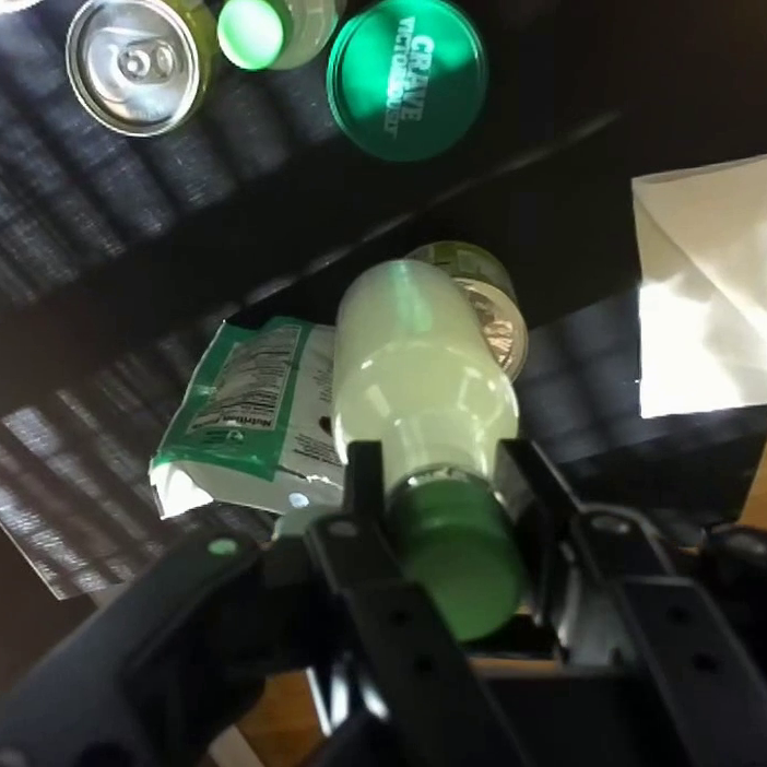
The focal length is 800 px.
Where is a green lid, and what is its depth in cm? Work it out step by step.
Position in the image: (405, 74)
Edges: (327, 80), (486, 80)
Size in pixels = 486 - 327 = 159 px
Physical size ≈ 8.7 cm
Distance = focal length * physical size / size in pixels = 800 * 8.7 / 159 = 43.8 cm
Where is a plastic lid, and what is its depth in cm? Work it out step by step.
Position in the image: (245, 39)
Edges: (217, 34), (287, 34)
Size in pixels = 287 - 217 = 70 px
Physical size ≈ 2.5 cm
Distance = focal length * physical size / size in pixels = 800 * 2.5 / 70 = 28.6 cm
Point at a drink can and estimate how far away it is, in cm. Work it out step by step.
Position in the image: (143, 42)
Edges: (68, 68), (212, 68)
Size in pixels = 212 - 68 = 144 px
Physical size ≈ 5.8 cm
Distance = focal length * physical size / size in pixels = 800 * 5.8 / 144 = 32.2 cm
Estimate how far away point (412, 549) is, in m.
0.144
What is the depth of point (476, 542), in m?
0.142
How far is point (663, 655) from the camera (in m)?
0.090
